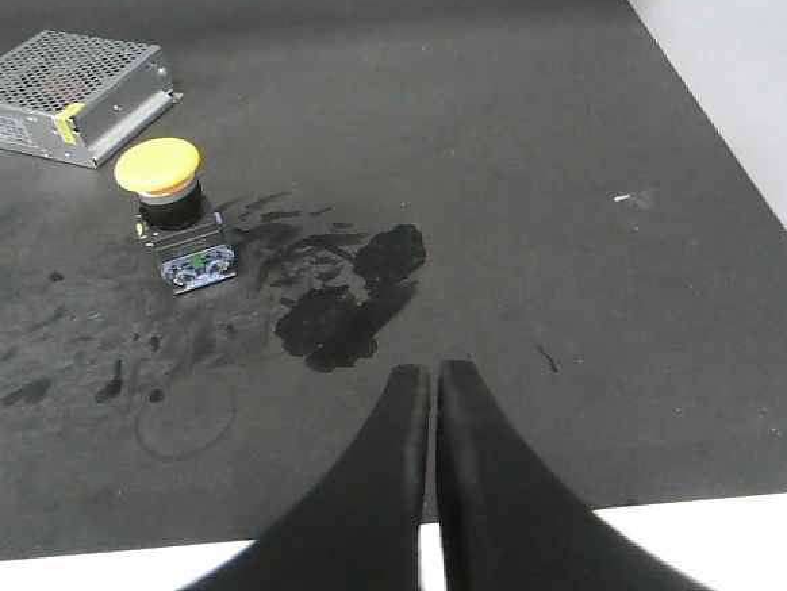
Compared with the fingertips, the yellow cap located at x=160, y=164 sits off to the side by 0.126 m left.
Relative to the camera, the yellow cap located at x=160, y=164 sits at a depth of 0.317 m.
